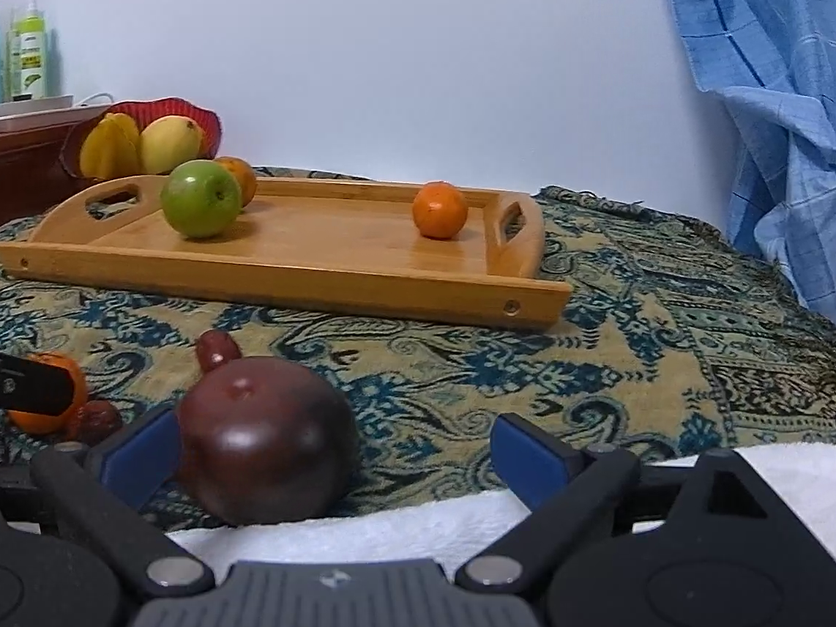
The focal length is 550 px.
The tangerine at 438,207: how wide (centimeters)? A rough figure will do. About 4 cm.
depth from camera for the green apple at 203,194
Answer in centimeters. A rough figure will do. About 38 cm.
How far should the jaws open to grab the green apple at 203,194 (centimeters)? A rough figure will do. About 6 cm.
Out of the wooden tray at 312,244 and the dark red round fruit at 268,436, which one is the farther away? The wooden tray.
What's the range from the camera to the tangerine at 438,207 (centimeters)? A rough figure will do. About 39 cm.
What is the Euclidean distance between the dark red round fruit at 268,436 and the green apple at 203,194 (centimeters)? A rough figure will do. About 26 cm.
